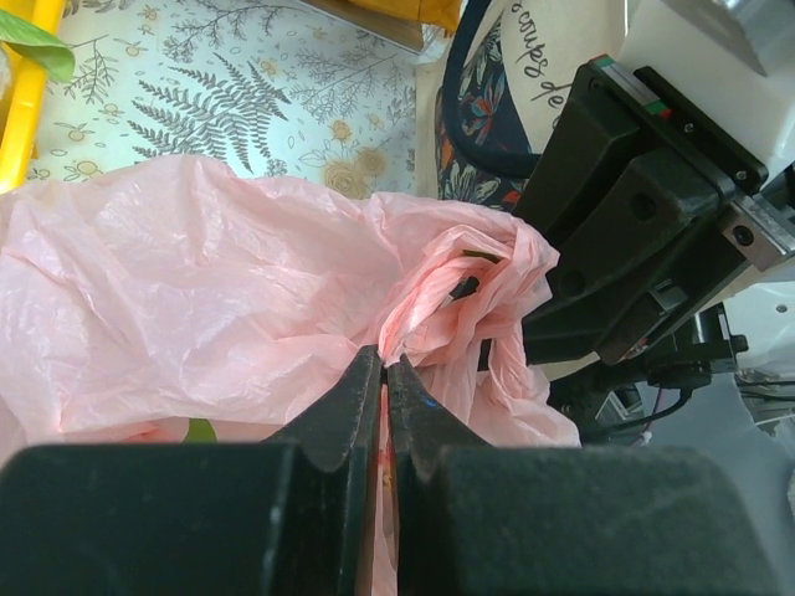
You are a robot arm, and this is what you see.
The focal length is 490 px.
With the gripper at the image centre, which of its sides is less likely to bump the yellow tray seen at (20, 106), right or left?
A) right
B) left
A
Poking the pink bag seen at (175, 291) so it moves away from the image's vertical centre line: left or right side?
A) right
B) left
A
